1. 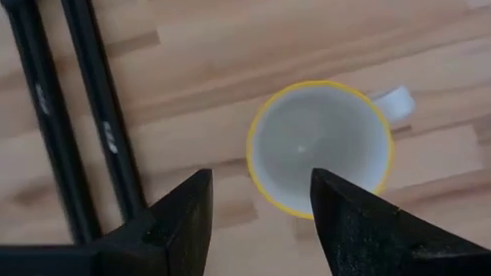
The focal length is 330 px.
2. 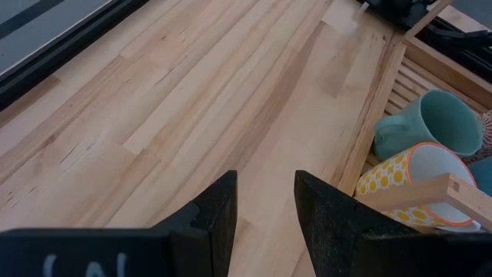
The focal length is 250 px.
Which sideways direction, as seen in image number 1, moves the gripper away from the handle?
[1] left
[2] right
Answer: 1
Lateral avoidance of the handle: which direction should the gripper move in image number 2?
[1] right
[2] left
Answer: 2
